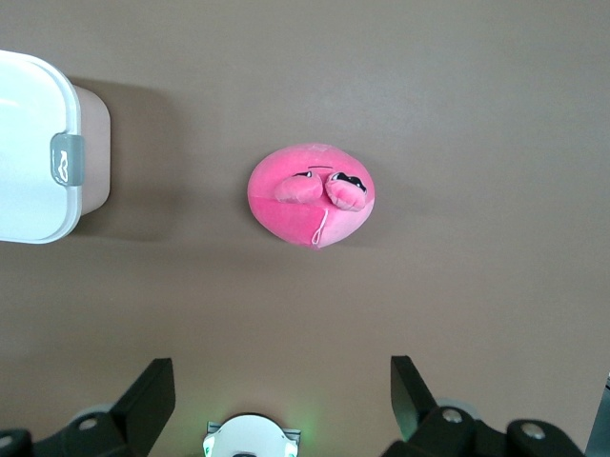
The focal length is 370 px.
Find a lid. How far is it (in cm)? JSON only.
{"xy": [41, 142], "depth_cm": 46.0}
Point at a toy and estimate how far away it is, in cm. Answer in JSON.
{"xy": [310, 190], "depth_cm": 43.3}
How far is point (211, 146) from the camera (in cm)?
60.9
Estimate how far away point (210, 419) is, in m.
0.731
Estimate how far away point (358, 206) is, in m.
0.451
